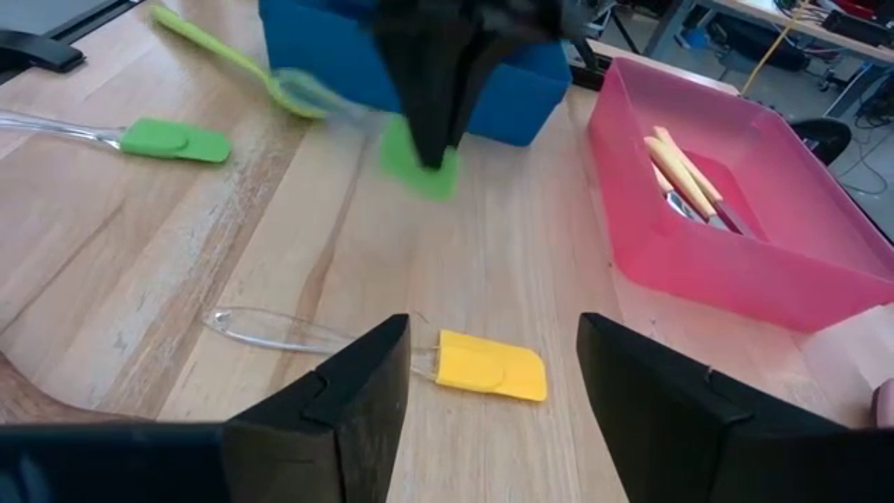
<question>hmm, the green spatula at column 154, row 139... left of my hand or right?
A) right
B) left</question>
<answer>B</answer>
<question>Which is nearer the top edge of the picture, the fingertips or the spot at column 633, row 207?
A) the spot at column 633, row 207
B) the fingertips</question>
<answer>A</answer>
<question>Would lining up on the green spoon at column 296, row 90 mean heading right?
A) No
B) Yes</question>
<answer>A</answer>
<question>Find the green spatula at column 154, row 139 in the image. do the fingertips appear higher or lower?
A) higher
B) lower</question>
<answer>B</answer>
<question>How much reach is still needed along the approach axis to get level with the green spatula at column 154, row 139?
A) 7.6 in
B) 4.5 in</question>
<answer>A</answer>
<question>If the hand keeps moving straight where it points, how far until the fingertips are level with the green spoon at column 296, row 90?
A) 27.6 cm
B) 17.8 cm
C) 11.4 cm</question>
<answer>A</answer>
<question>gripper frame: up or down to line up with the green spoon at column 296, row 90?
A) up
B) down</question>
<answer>A</answer>
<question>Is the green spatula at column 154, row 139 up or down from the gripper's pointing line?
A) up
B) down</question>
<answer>A</answer>
